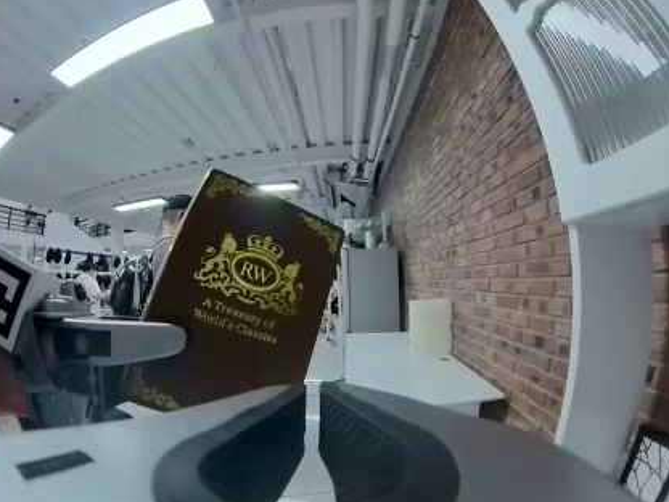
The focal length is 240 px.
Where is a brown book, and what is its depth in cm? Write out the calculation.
Pixel: (233, 298)
Edges: (156, 278), (316, 337)
Size in the image = √((316 − 156)² + (337 − 278)²) = 171 px
Physical size ≈ 15.4 cm
Distance = focal length × physical size ÷ size in the image = 240 × 15.4 ÷ 171 = 21.6 cm
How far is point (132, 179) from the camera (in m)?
3.376
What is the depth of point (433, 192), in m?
1.475
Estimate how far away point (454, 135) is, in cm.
108.5
